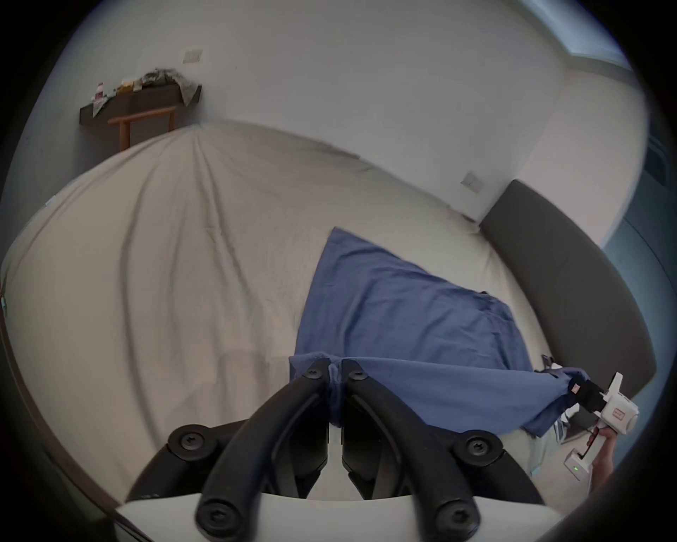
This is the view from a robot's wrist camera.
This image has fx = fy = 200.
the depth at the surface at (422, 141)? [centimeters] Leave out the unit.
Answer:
99.8
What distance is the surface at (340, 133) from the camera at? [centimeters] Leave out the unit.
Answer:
102.9
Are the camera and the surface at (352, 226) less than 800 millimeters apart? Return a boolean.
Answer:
True
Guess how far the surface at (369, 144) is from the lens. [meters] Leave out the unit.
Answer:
1.059
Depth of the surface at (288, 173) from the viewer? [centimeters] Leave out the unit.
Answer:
58.2
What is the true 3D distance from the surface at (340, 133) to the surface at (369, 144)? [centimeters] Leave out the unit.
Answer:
18.5
